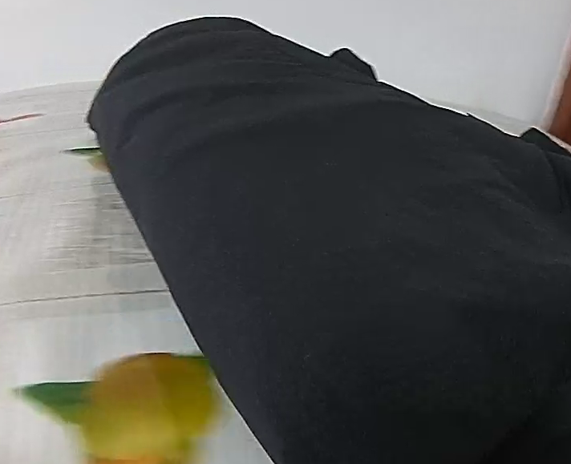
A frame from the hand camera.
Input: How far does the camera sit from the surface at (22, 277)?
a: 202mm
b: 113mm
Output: a
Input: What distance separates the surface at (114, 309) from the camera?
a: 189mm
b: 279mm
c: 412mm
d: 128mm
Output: a
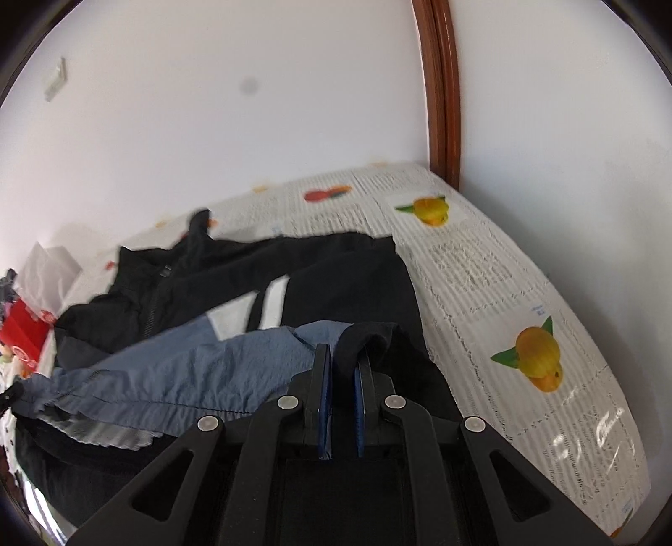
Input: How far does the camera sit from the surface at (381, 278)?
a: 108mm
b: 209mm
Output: b
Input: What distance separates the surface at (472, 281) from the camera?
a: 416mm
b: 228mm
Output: b
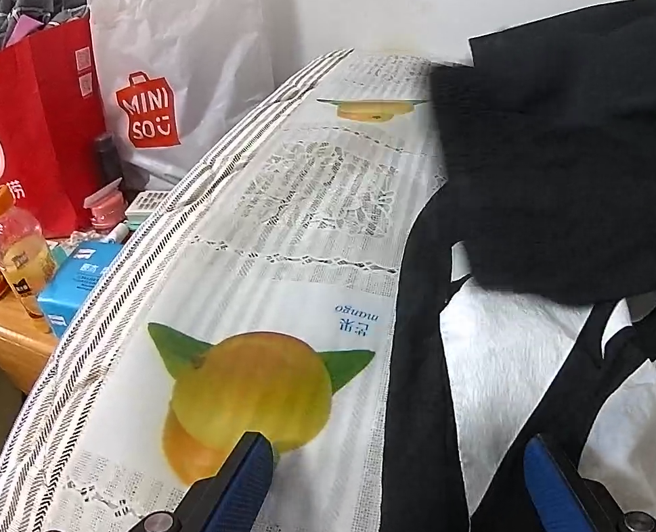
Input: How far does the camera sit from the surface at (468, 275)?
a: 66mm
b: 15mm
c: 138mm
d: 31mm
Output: c
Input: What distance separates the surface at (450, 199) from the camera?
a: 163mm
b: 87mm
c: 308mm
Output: a
